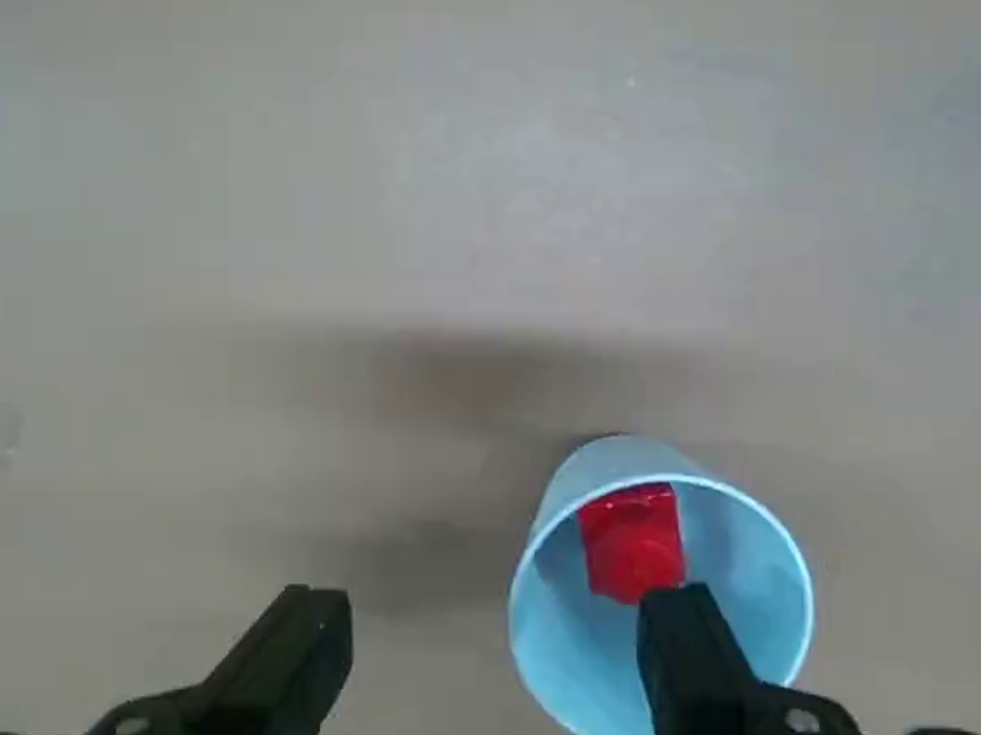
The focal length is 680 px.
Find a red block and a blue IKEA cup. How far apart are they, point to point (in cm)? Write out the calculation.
Red block: at (630, 540), depth: about 20.0 cm
Blue IKEA cup: at (582, 660), depth: about 20.0 cm
Gap across the image: about 3.8 cm
Depth gap = 20.0 - 20.0 = 0.0 cm
Total distance = sqrt(gap across the image^2 + depth gap^2) = sqrt(3.8^2 + 0.0^2) = 3.8 cm
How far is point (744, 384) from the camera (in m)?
0.243
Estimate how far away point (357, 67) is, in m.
0.222
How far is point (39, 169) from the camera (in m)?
0.225
